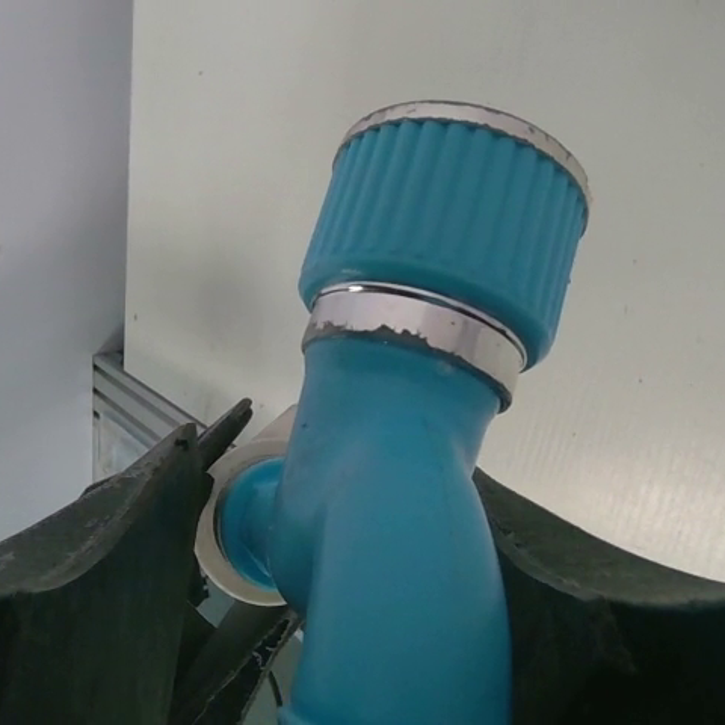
How far does the camera sit from the blue faucet in cm?

8.6 cm

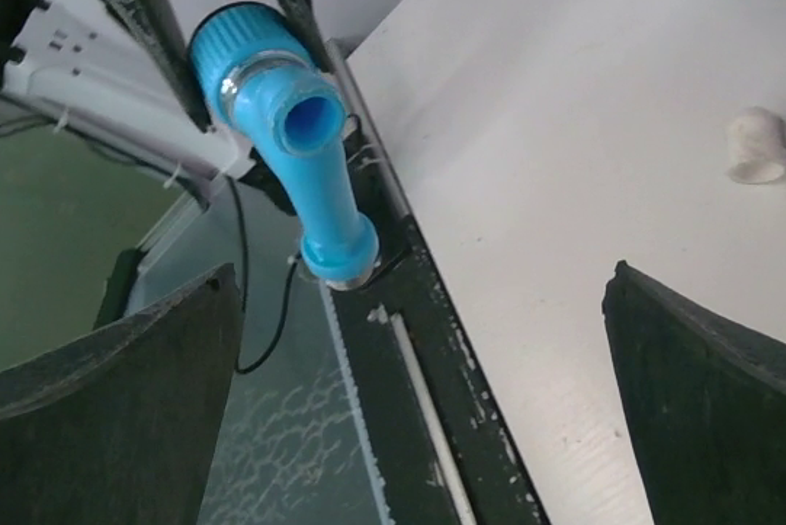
How far does the camera sit from the blue faucet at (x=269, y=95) in cm?

18.0 cm

